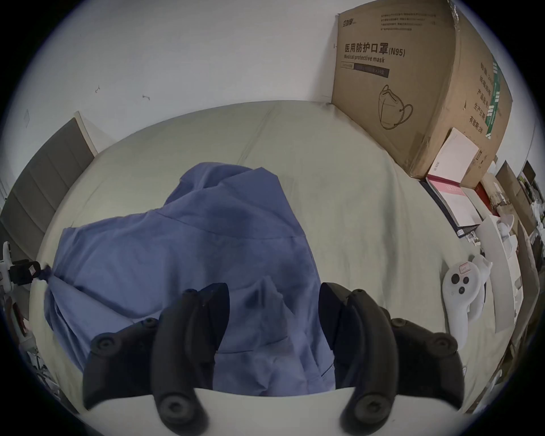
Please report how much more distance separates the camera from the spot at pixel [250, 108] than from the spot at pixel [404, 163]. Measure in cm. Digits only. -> 24.2
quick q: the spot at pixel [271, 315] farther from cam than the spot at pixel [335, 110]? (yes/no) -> no
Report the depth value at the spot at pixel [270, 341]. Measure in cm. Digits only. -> 11.7
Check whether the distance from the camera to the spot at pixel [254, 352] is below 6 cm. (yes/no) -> no
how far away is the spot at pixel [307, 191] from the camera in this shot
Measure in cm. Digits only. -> 23.6
